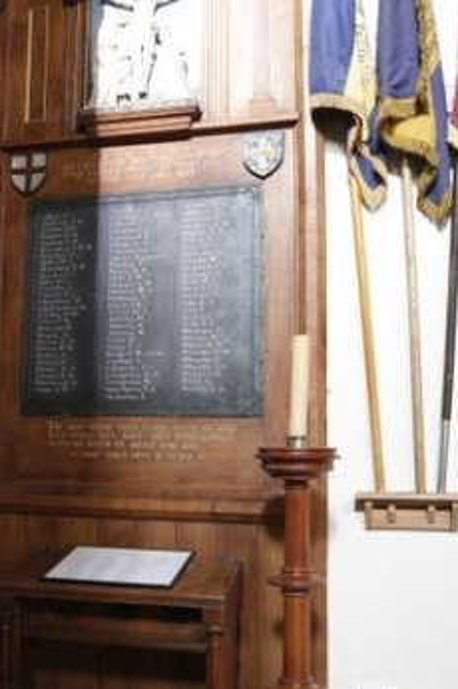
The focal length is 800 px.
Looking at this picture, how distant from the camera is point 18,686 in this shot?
2129mm

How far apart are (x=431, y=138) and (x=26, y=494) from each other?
63.5 inches

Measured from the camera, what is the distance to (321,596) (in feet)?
7.66

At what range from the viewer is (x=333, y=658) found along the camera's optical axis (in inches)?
92.3

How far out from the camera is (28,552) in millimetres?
2451

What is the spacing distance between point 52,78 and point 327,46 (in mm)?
932

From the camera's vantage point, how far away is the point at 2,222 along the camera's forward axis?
2.64 metres

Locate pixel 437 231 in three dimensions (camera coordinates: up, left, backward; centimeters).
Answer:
(33, -61, -242)

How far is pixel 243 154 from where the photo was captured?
2.48m

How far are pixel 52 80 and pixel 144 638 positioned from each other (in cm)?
180

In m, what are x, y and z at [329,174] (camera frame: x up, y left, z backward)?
(0.53, -0.31, -2.50)

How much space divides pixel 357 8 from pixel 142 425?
142cm

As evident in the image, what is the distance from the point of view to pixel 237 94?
99.2 inches

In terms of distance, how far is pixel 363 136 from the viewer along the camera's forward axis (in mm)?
2370

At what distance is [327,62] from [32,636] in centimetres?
181

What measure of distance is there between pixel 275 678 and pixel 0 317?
4.57 feet

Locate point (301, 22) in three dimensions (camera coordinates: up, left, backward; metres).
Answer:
(1.00, -0.22, -2.50)

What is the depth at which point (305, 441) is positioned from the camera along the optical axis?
214cm
